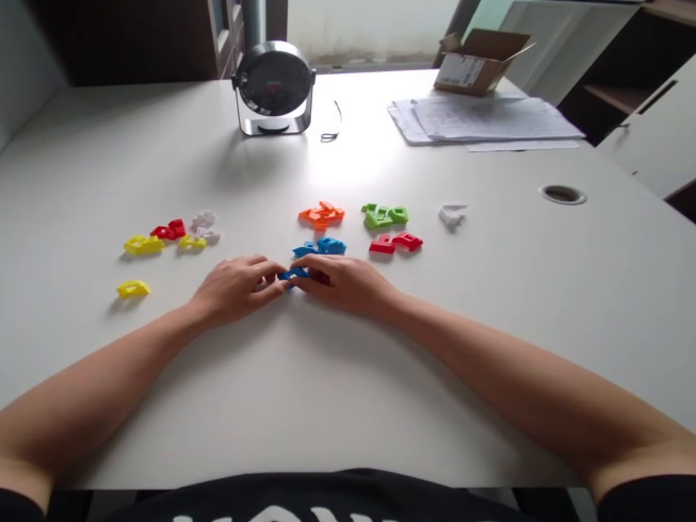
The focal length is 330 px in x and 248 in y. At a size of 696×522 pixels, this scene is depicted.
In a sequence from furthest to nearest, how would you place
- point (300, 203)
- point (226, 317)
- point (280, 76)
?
1. point (280, 76)
2. point (300, 203)
3. point (226, 317)

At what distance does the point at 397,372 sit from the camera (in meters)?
0.37

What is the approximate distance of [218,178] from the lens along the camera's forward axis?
0.60 m

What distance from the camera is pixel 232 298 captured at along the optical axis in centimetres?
35.6

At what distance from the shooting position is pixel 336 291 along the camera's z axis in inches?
15.82

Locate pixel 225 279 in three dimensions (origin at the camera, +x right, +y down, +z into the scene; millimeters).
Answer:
(-139, 27, 363)

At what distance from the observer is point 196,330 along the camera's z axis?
13.13 inches

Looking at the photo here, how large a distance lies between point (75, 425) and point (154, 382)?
0.270 feet

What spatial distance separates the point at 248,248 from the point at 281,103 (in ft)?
1.39

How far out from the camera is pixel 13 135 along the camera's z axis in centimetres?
61.0

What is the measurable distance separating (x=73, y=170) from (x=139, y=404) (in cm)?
67.6

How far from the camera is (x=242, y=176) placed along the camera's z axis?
613 mm

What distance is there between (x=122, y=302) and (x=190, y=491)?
291mm

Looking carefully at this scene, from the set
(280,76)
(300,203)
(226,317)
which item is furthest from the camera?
(280,76)

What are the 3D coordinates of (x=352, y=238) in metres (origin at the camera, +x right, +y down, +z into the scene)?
(0.003, -0.044, 0.533)

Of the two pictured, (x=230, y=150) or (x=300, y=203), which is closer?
(x=300, y=203)

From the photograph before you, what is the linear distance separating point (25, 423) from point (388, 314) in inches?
14.34

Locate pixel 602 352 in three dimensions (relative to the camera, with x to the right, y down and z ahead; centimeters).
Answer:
(29.2, 14.9, 47.8)

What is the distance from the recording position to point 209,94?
2.527 ft

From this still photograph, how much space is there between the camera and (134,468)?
0.791ft

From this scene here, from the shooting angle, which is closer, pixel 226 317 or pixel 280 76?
pixel 226 317

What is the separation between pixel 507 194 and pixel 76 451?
0.74 m

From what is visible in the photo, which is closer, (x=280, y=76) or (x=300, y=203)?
(x=300, y=203)
